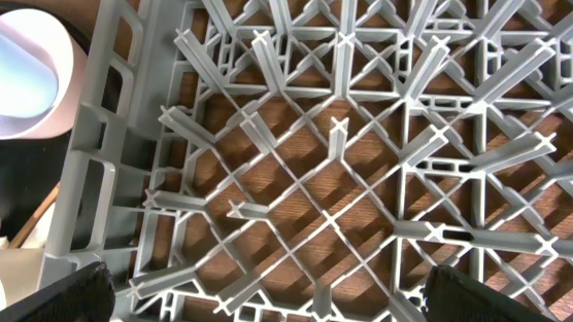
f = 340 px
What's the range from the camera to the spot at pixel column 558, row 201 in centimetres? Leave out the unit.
25.6
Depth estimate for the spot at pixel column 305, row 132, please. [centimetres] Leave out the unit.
28.8
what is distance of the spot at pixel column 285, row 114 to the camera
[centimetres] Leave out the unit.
29.3
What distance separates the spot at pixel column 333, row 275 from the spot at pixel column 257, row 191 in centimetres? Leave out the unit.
9.1
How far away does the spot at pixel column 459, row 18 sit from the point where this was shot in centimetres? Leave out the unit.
27.5
